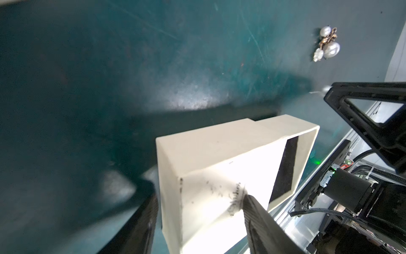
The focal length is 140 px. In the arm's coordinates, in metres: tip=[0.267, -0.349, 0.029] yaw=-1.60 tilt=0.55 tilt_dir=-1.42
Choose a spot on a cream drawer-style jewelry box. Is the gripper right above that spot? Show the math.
Cream drawer-style jewelry box: at (220, 165)
Spot straight below the gripper: (201, 205)
Offset right in the picture ~ 0.004 m
Offset up in the picture ~ 0.035 m
Picture right, in the arm's axes = (cos(yaw), sin(yaw)) = (cos(-1.60), sin(-1.60)) = (-0.029, -1.000)
Picture up, in the arm's axes = (-sin(yaw), cos(yaw)) = (1.000, -0.029)
Move = offset right * picture right + offset up * picture up = 0.004 * (-0.029, -1.000) + 0.035 * (1.000, -0.029) = (0.035, -0.005) m
Goal = tip + move = (0.267, -0.349) + (0.035, -0.005) = (0.302, -0.354) m
Distance to move = sqrt(0.035**2 + (-0.005)**2) = 0.035 m
Lined up (within 0.02 m)? 0.035 >= 0.02, so no
